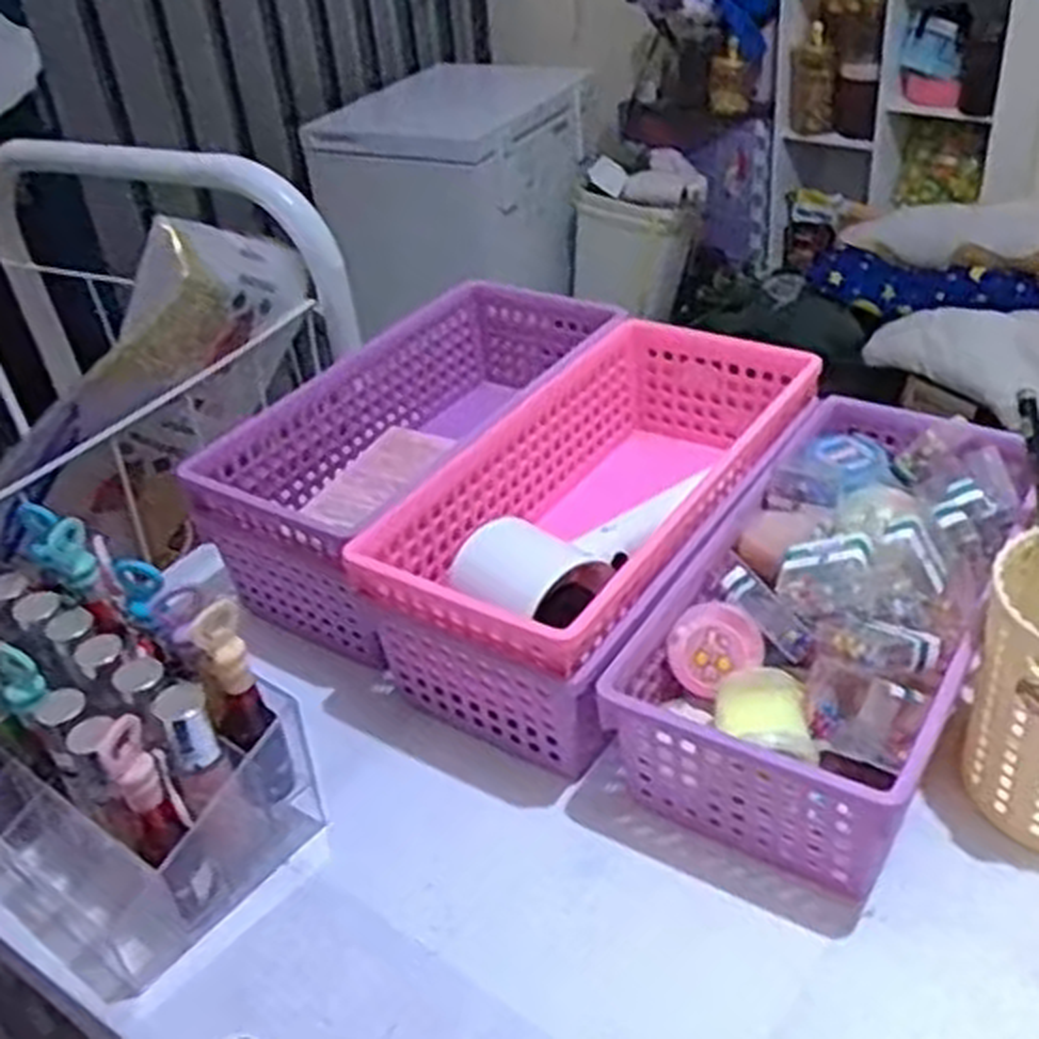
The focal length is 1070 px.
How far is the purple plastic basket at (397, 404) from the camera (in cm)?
58.5
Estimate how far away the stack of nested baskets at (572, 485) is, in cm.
52.0
